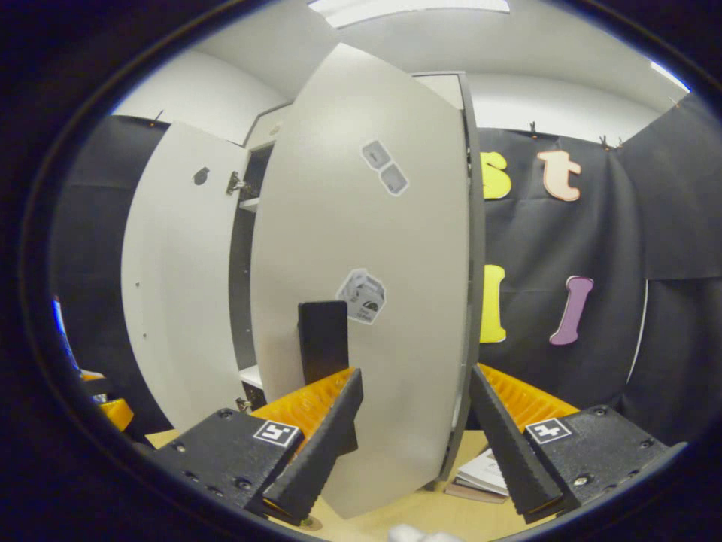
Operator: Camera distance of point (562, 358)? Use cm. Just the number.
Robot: 59.9
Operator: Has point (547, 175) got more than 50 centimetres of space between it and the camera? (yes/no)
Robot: yes
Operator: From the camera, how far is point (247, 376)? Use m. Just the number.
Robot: 0.478
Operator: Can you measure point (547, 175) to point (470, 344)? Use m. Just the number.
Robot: 0.888
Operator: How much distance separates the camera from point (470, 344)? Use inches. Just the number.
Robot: 11.3
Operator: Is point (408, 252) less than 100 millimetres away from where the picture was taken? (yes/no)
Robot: no
